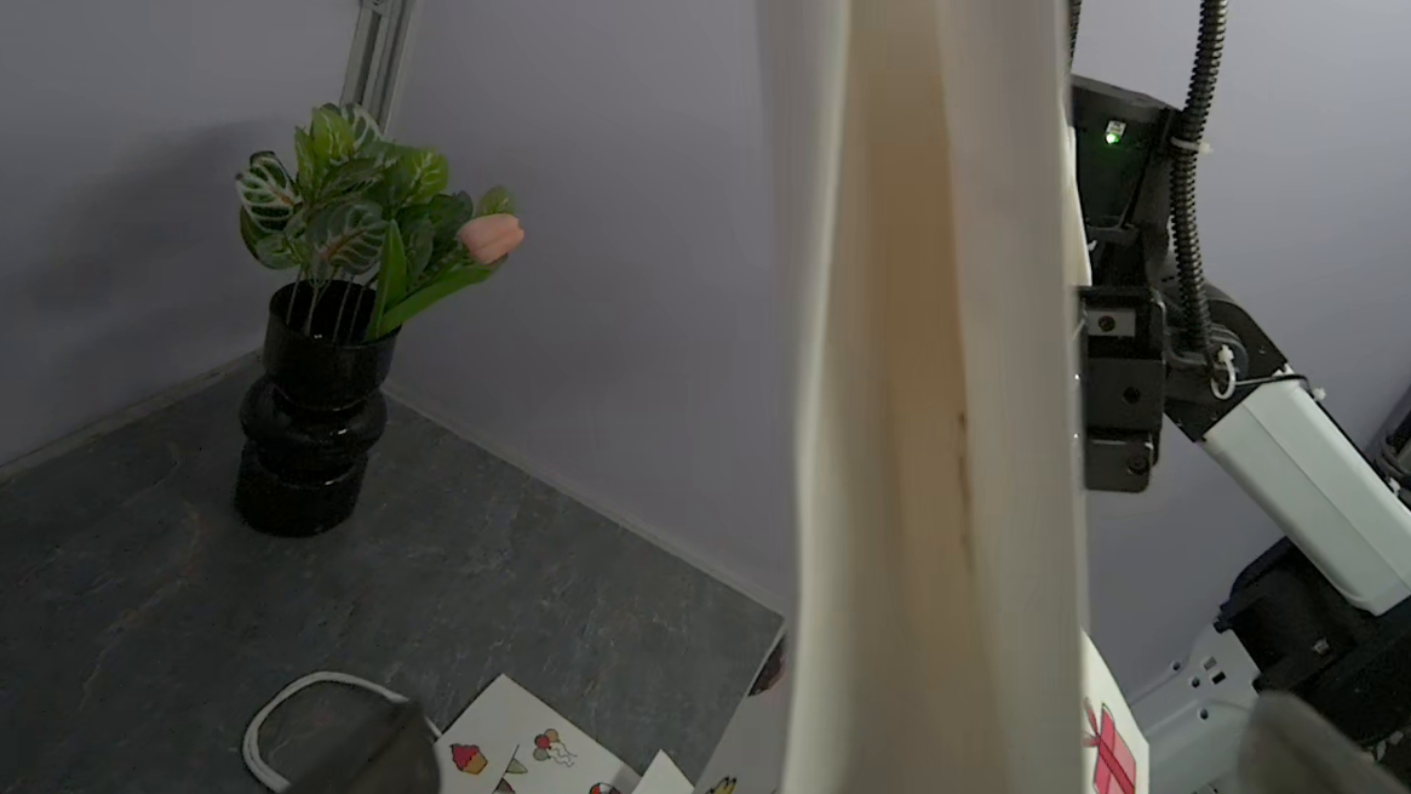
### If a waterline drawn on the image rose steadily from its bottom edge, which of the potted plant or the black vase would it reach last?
The potted plant.

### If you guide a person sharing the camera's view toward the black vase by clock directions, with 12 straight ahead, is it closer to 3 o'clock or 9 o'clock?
9 o'clock.

